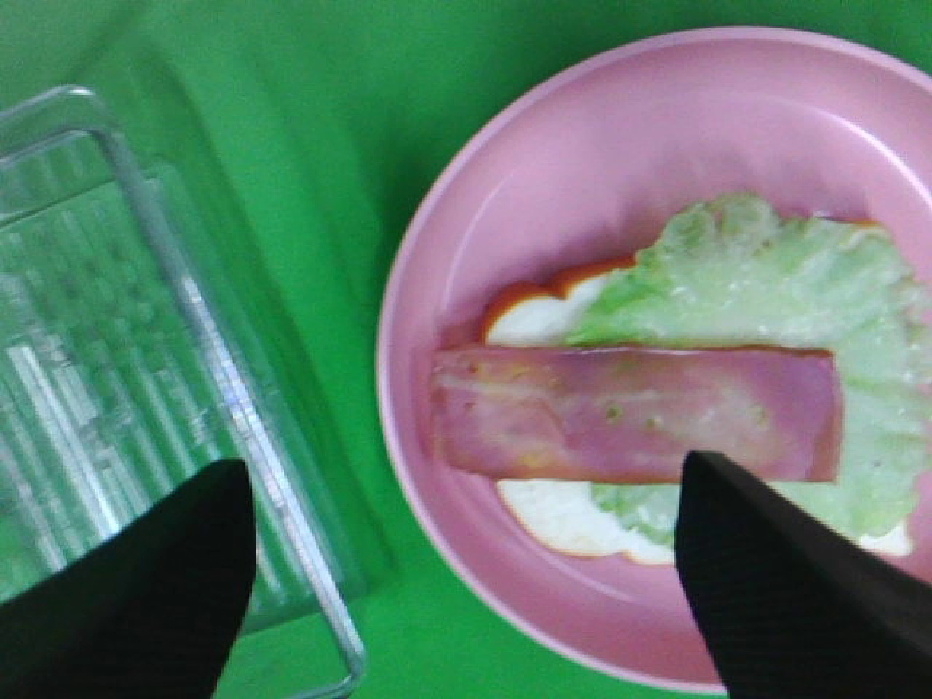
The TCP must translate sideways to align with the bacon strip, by 39 mm to the right.
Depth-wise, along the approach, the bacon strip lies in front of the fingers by 97 mm.
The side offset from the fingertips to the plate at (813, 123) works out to 108 mm to the right.
